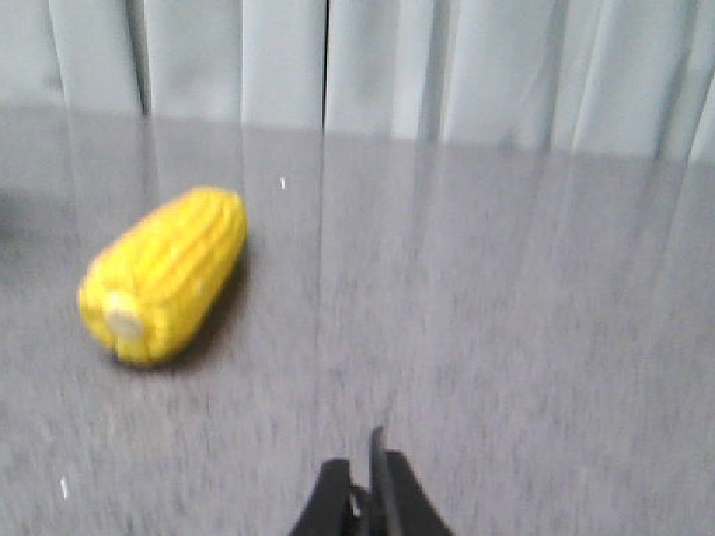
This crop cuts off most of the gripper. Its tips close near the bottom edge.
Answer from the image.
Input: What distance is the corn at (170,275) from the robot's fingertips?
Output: 21.0 centimetres
